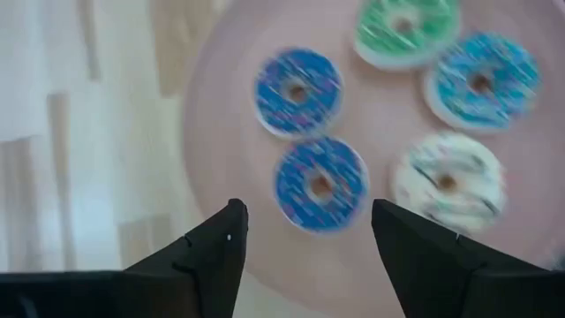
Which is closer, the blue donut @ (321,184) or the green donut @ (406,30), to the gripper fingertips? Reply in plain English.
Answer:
Of the green donut @ (406,30) and the blue donut @ (321,184), the fingertips are closer to the blue donut.
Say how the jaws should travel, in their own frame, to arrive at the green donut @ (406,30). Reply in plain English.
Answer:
The hand-frame displacement from the fingertips to the green donut @ (406,30) is 4.6 cm to the right, 6.6 cm up and 5.0 cm forward.
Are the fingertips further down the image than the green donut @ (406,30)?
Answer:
Yes.
